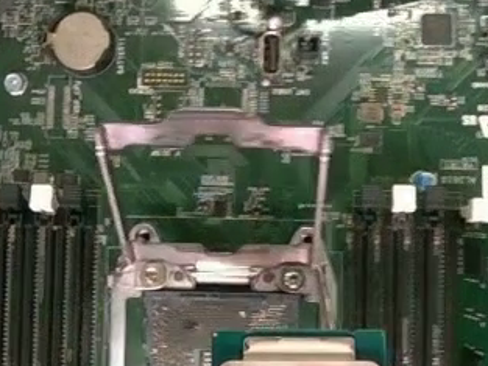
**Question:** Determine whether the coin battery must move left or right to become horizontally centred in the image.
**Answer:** right

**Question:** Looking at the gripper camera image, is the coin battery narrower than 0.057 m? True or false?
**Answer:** true

